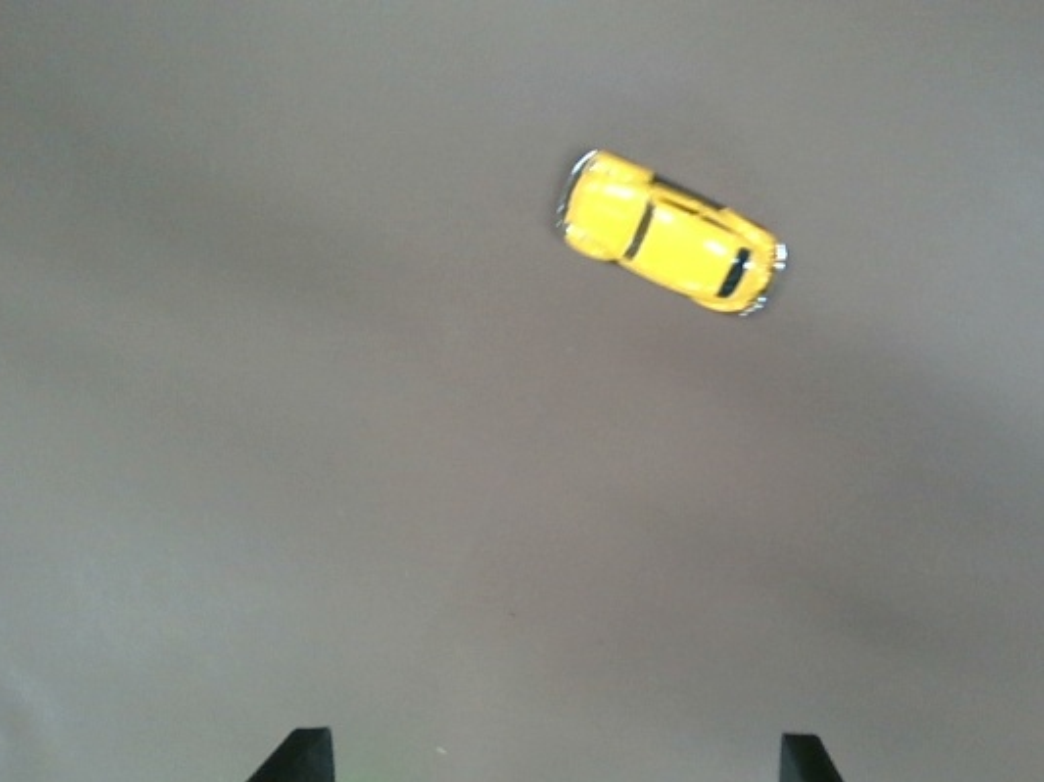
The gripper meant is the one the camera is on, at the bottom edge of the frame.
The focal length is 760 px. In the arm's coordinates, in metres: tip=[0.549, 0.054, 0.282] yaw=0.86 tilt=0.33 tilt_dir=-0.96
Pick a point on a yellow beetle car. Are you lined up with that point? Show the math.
Yellow beetle car: at (623, 214)
Where the gripper would land: (631, 367)
Error right in the picture ≈ -0.002 m
Error up in the picture ≈ 0.084 m
Picture right, in the arm's axes = (cos(yaw), sin(yaw)) = (cos(0.86), sin(0.86)) = (0.652, 0.758)
Picture up, in the arm's axes = (-sin(yaw), cos(yaw)) = (-0.758, 0.652)
Move = error right × picture right + error up × picture up = -0.002 × (0.652, 0.758) + 0.084 × (-0.758, 0.652) = (-0.065, 0.053) m
Target = tip + move = (0.549, 0.054) + (-0.065, 0.053) = (0.484, 0.107) m
Distance to move = √((-0.065)² + 0.053²) = 0.084 m
Lined up (within 0.02 m)? 0.084 ≥ 0.02, so no
